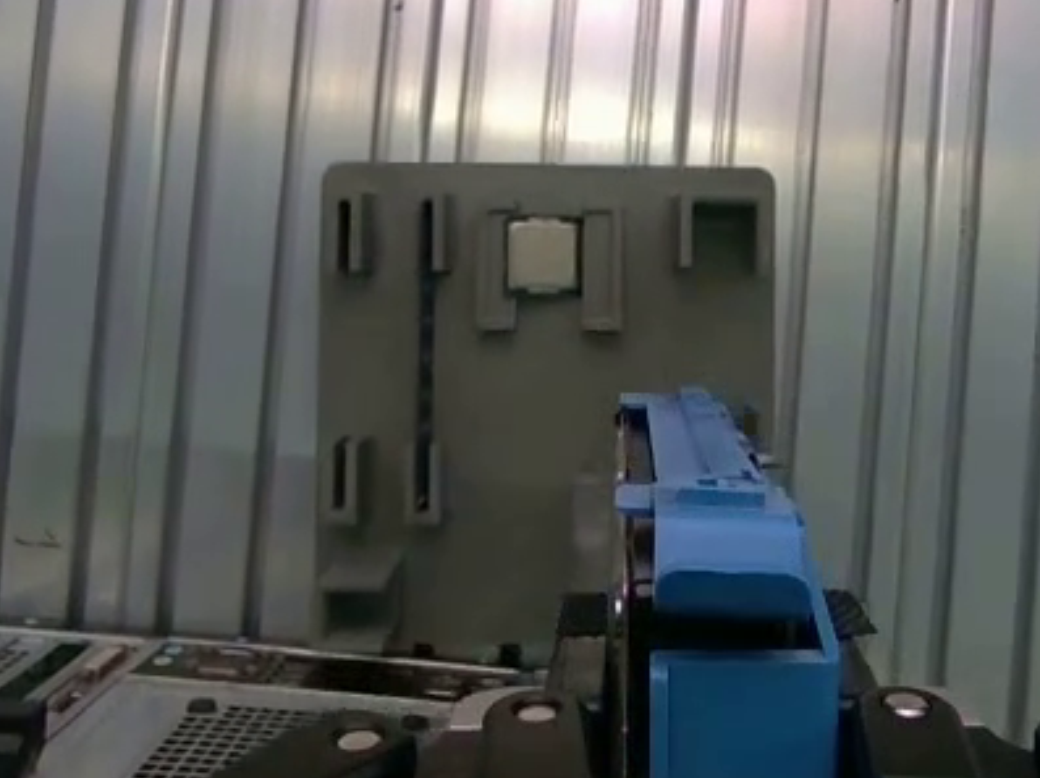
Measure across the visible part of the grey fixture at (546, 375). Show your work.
Real size ≈ 22.5 cm
Endpoints: (541, 661), (551, 166)
Size in the image = √((551 − 541)² + (661 − 166)²) = 495 px
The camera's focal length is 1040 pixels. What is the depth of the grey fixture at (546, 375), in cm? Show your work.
Distance = focal length × real size ÷ size in the image = 1040 × 22.5 ÷ 495 = 47.3 cm
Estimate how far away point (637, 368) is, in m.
0.47
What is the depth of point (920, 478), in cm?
48.3
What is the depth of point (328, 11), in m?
0.48
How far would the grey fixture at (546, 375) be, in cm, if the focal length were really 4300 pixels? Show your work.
Distance = focal length × real size ÷ size in the image = 4300 × 22.5 ÷ 495 = 195.5 cm
